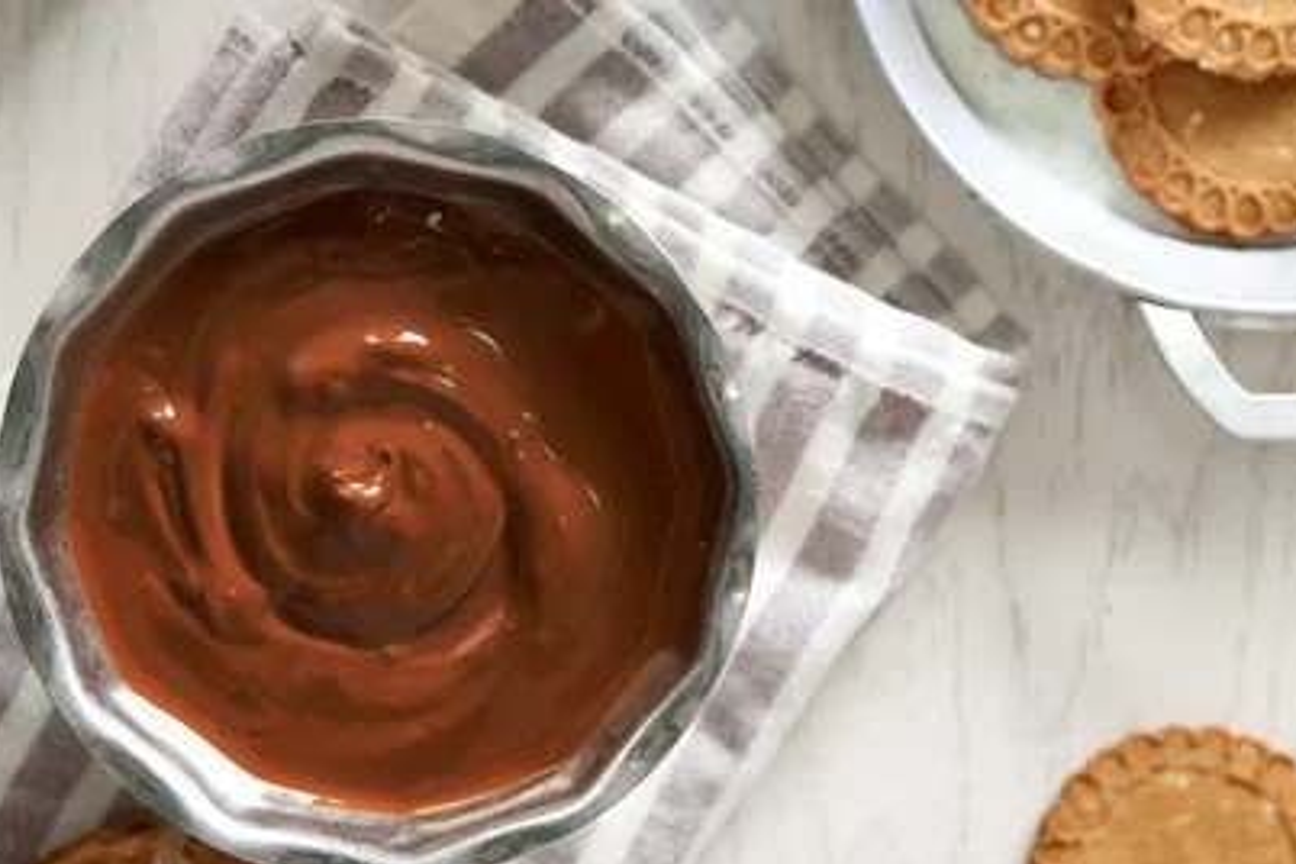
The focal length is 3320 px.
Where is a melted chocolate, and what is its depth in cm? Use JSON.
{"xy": [398, 494], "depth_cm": 58.1}
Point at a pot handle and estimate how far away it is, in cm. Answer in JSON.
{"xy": [1287, 407], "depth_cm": 63.6}
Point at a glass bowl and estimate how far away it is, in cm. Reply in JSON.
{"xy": [178, 746], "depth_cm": 59.8}
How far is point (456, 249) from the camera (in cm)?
59.1
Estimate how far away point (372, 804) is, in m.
0.60
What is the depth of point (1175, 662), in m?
0.68
